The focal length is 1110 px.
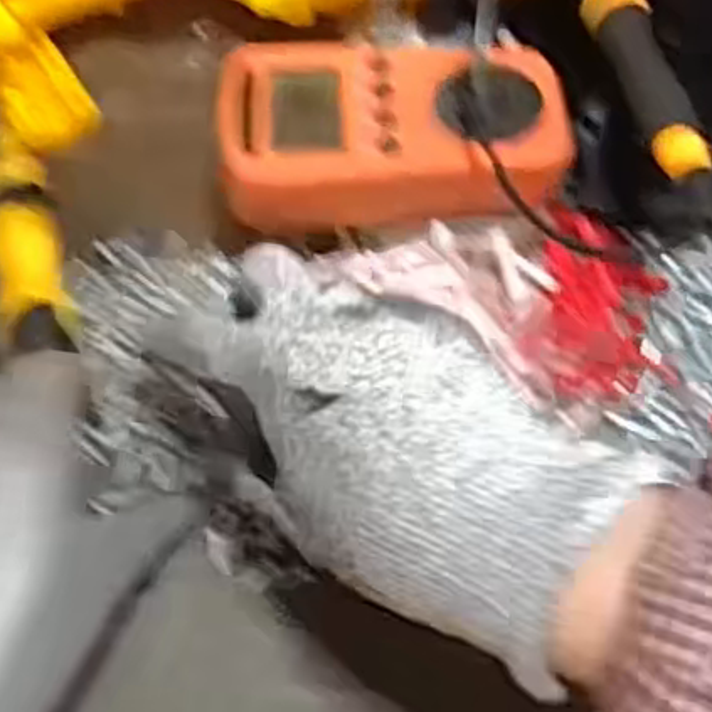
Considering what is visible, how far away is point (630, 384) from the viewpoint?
41.2 centimetres

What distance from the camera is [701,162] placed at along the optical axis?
0.366m

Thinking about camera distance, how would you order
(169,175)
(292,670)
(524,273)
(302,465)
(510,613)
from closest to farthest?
(510,613) → (302,465) → (292,670) → (524,273) → (169,175)

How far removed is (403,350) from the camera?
317mm

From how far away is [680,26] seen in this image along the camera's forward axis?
475mm

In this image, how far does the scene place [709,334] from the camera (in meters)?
0.428

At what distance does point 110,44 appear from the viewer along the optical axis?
19.44 inches

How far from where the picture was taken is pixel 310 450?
303mm

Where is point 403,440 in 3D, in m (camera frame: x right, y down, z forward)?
(0.012, 0.021, 0.295)

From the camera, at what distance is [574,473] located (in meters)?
0.277

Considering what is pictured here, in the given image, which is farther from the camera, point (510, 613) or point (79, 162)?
point (79, 162)

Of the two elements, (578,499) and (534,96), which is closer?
(578,499)

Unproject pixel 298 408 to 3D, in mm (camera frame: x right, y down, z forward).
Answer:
(-15, 13, 307)

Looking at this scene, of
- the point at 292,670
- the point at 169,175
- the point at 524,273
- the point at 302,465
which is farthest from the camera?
the point at 169,175

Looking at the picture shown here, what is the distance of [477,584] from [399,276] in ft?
0.571

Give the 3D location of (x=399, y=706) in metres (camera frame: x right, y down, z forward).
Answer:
(0.014, 0.110, 0.375)

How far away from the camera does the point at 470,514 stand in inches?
10.97

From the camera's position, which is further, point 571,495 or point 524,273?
point 524,273

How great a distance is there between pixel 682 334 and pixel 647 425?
0.139ft

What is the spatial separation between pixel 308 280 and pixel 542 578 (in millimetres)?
124

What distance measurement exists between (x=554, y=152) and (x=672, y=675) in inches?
8.44

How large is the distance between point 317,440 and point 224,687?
0.115 meters

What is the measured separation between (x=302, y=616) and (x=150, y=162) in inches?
7.93
